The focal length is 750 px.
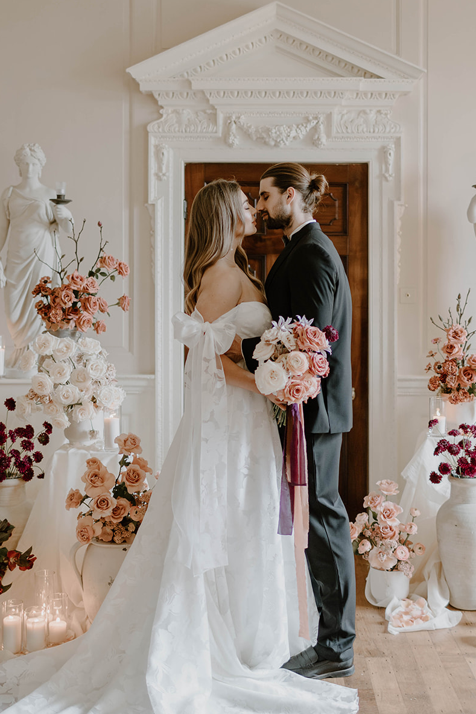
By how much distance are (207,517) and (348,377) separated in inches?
30.5

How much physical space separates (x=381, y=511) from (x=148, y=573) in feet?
4.68

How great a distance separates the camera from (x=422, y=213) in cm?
495

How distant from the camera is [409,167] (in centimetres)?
494

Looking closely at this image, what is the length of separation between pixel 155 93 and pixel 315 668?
364cm

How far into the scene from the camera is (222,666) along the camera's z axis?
2589mm

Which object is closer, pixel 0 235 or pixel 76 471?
pixel 76 471

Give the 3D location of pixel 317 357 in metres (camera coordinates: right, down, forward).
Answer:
(0.26, 0.00, 2.45)

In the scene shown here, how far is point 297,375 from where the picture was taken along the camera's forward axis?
8.02 ft

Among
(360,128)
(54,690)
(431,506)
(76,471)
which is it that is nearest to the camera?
(54,690)

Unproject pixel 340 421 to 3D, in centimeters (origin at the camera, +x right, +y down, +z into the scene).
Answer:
(40, 25, 287)

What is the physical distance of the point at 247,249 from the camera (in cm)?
488

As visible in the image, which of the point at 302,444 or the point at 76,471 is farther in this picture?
the point at 76,471

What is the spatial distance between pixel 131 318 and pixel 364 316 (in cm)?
155

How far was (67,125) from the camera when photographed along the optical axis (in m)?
5.02

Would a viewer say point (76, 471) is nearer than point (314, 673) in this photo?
No

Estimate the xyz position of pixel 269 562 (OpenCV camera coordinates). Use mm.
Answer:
(115, 740, 2660)

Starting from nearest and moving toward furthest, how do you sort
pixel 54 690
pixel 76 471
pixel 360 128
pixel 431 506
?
pixel 54 690 → pixel 76 471 → pixel 431 506 → pixel 360 128

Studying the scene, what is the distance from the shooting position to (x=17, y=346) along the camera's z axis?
4.57 meters

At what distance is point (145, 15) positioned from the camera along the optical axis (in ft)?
16.4

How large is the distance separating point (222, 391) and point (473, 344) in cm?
281

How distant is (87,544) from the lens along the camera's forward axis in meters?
3.05

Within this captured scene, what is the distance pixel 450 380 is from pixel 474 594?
1.06 meters
